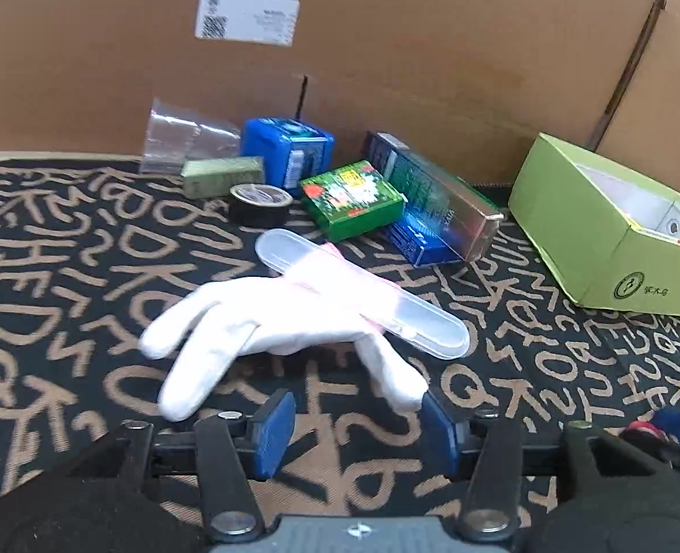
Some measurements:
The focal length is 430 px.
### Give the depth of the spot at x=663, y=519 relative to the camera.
46 millimeters from the camera.

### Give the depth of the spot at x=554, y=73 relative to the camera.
368 millimeters from the camera.

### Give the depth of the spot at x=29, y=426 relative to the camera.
146 millimeters from the camera.

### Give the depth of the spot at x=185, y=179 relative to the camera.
303 millimeters from the camera.

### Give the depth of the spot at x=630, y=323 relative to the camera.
337 millimeters from the camera.

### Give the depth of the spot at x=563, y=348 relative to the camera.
283 millimeters from the camera.

